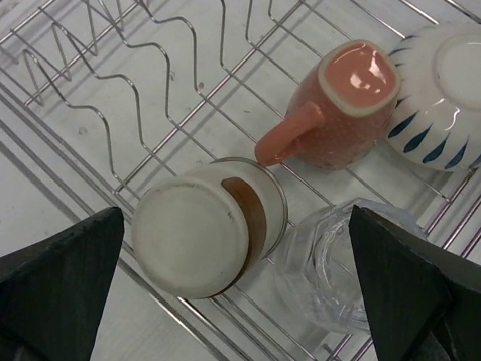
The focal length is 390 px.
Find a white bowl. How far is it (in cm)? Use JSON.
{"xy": [468, 94], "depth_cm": 25.1}
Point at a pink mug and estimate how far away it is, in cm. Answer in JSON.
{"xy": [343, 104], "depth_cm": 21.4}
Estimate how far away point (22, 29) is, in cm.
35.7
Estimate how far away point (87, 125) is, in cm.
33.4
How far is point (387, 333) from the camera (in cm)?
11.0
